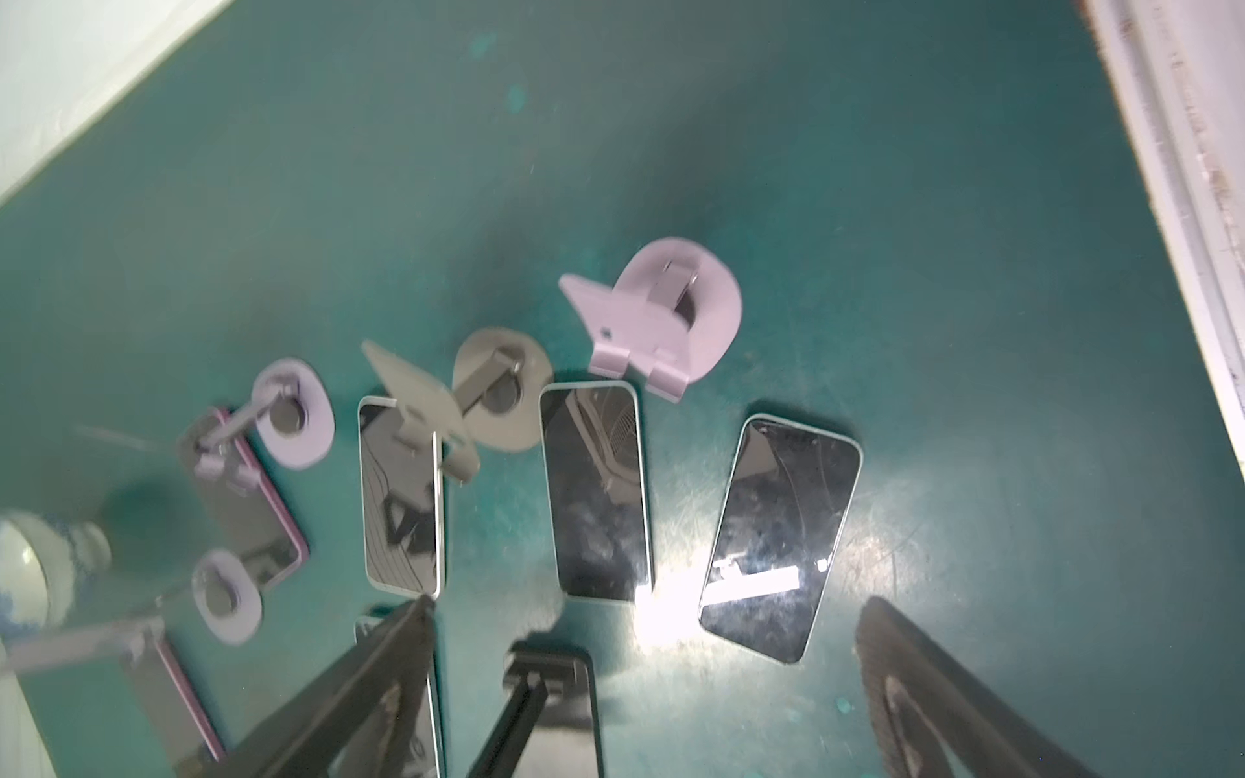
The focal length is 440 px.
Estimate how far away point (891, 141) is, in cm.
25.0
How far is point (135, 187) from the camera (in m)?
0.406
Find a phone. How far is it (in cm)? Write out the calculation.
Position in the image: (781, 531)
Edges: (742, 646), (808, 425)
Size in pixels = √((808 - 742)² + (646 - 425)²) = 231 px
Actual size ≈ 14.9 cm
Depth = focal length × actual size / size in pixels = 440 × 14.9 / 231 = 28.4 cm
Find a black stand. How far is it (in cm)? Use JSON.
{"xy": [551, 686], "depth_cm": 31.4}
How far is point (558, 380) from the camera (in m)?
0.316
